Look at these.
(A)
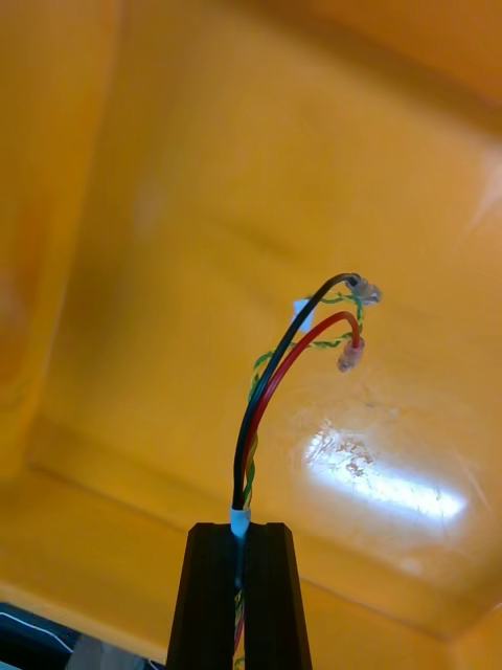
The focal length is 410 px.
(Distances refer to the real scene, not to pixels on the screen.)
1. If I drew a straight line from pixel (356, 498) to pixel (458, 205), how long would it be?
15.9 cm
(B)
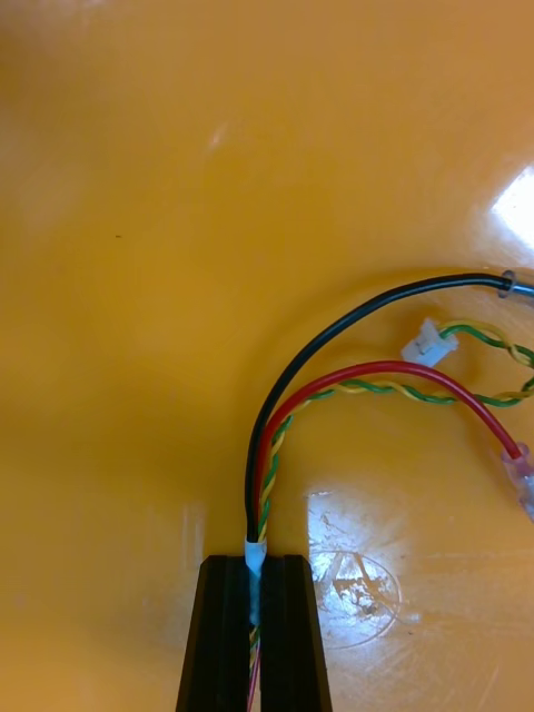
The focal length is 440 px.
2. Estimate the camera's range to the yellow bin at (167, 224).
7.2 cm
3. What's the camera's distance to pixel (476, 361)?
7.9 cm
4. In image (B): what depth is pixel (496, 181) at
6.8 cm
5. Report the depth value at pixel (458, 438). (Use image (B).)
8.5 cm
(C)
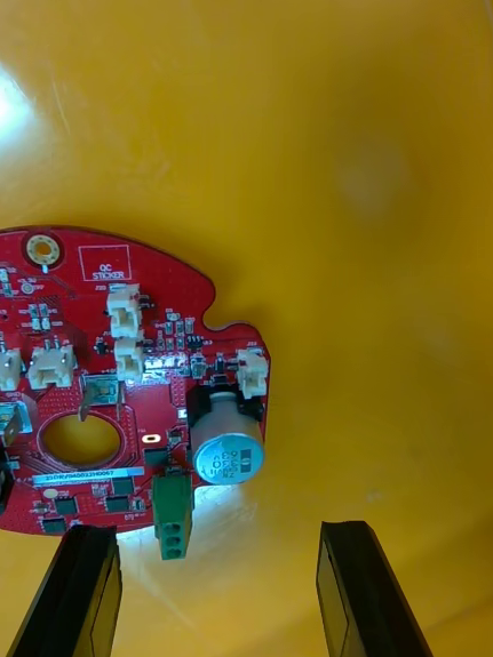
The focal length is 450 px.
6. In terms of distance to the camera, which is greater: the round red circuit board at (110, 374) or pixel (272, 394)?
Pixel (272, 394)
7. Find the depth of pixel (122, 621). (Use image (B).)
10.7 cm
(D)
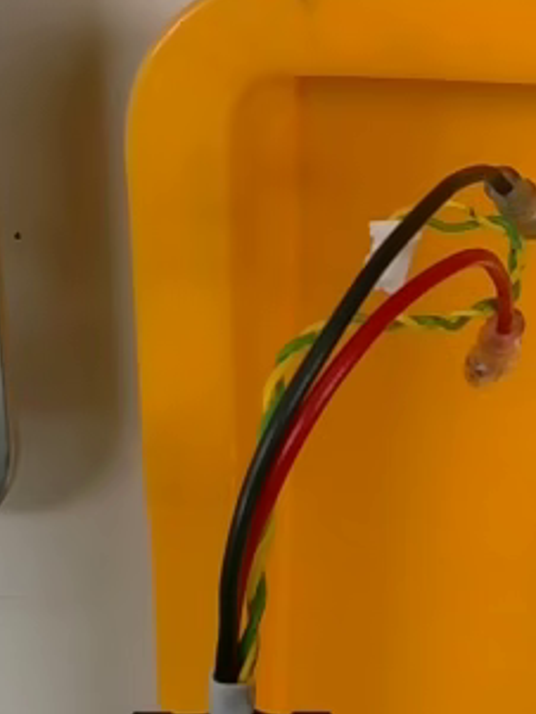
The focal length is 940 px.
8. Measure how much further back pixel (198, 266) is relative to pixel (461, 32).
2.2 cm
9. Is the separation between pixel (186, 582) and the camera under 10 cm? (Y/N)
N
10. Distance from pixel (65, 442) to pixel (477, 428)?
10.7 cm
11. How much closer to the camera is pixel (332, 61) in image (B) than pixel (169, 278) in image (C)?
3.1 cm
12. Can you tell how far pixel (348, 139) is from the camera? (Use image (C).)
10.0 cm
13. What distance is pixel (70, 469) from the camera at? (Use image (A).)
25.2 cm
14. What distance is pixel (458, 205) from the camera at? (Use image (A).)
15.6 cm
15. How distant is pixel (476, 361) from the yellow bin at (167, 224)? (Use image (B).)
5.9 cm
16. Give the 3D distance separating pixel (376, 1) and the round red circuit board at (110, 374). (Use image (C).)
9.6 cm
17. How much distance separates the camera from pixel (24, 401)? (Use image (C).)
10.0 cm
